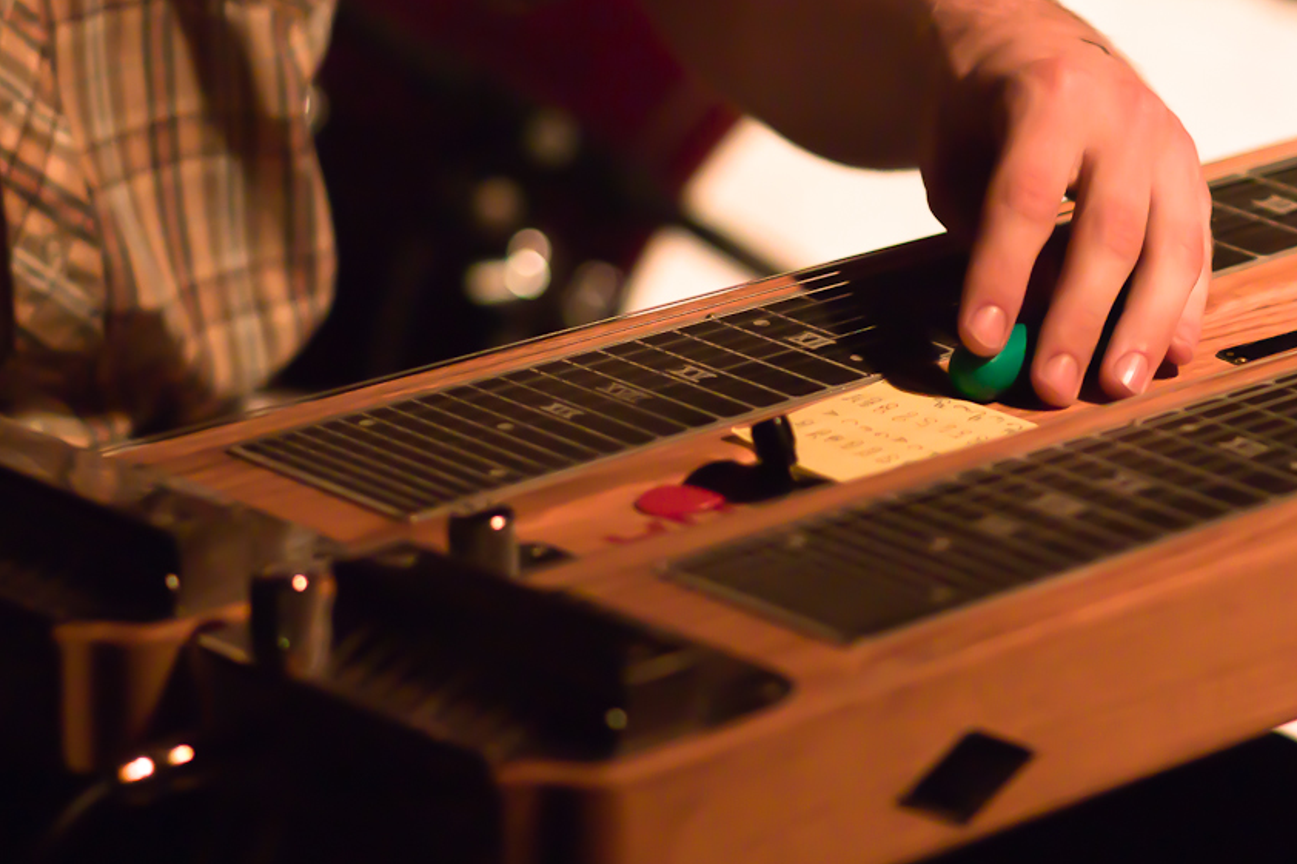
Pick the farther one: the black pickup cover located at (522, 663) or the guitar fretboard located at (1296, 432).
The guitar fretboard.
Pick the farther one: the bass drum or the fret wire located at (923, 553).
The bass drum.
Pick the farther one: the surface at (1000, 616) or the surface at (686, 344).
The surface at (686, 344).
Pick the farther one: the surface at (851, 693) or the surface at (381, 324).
The surface at (381, 324).
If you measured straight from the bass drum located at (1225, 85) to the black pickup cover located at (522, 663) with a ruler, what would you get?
104.9 centimetres.
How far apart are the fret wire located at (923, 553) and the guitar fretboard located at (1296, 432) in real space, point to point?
11.7 centimetres.
